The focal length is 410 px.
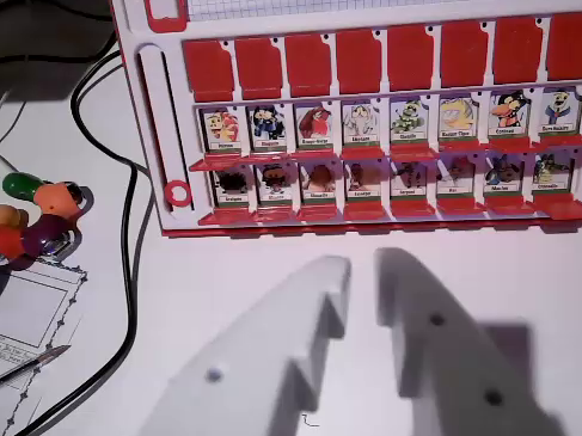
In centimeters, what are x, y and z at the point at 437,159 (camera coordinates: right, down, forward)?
(9.8, -3.9, 27.0)

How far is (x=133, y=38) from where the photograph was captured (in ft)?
0.875

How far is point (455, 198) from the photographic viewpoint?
0.914ft

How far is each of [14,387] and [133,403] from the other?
0.085 m

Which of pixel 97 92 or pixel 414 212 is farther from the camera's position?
pixel 97 92

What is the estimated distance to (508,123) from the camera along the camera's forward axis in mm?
254

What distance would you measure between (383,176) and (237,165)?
99mm

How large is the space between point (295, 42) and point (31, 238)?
0.233 metres

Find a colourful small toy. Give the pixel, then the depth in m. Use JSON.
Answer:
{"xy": [48, 232], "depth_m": 0.318}

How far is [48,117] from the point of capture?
39.5 centimetres

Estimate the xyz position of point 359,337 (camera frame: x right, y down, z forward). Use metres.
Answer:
(0.045, 0.078, 0.267)

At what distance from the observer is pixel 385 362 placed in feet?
0.846

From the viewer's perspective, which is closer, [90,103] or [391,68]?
[391,68]

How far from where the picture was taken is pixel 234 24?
0.837 ft

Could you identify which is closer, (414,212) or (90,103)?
(414,212)

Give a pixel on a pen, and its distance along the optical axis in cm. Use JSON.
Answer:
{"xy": [24, 369], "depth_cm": 29.4}

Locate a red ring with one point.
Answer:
[178,195]

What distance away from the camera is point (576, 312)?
0.250 meters

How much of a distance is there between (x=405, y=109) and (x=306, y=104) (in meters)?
0.064

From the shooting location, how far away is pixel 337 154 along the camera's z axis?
0.899ft
